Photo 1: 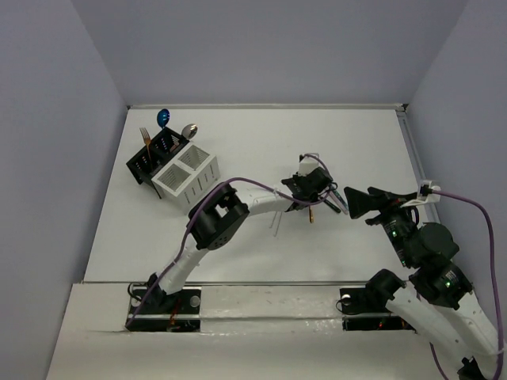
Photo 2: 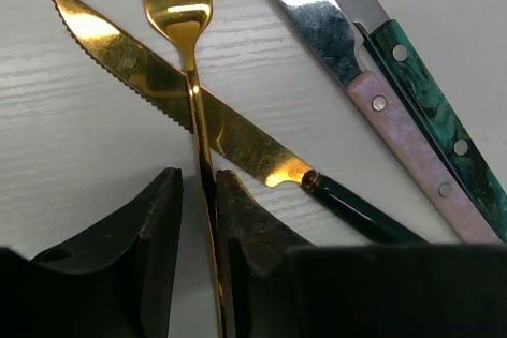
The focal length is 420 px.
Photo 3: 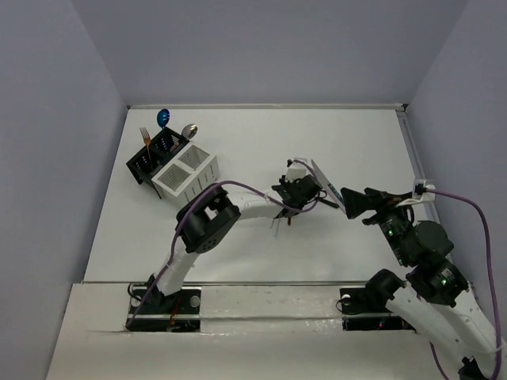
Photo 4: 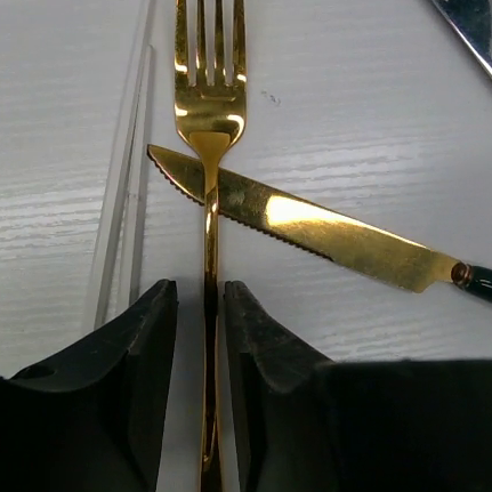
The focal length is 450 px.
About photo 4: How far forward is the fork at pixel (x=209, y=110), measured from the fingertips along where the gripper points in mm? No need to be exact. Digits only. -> 44
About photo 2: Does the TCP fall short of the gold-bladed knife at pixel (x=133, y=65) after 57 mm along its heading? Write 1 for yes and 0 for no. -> 0
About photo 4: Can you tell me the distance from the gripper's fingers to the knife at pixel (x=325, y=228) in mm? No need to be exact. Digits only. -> 47
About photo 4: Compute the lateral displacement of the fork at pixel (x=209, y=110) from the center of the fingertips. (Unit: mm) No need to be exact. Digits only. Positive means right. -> 4
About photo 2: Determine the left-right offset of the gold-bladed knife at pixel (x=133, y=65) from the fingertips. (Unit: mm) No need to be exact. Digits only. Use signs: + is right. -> -20
